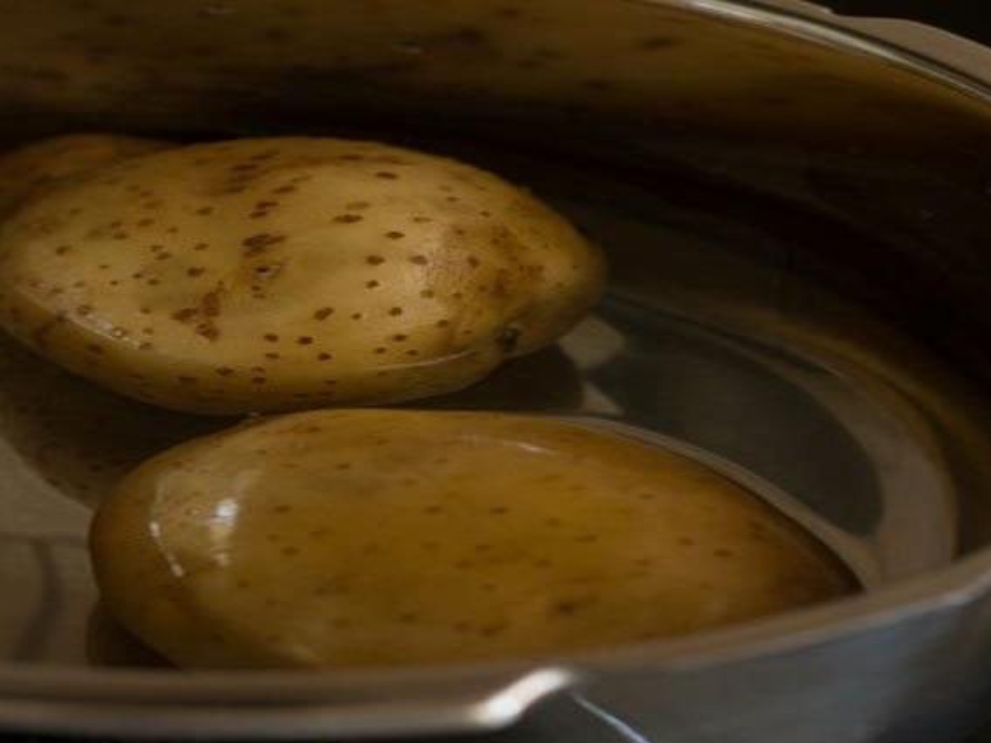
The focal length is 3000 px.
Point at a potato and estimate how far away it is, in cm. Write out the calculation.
Location: (437, 541)
Edge pixels: (91, 546), (820, 546)
Span in the image = 820 - 91 = 729 px
Real span: about 9.5 cm
Distance = focal length * real span / span in the image = 3000 * 9.5 / 729 = 39.1 cm
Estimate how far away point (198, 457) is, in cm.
41.9
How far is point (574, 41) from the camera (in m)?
0.496
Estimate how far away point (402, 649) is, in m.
0.374
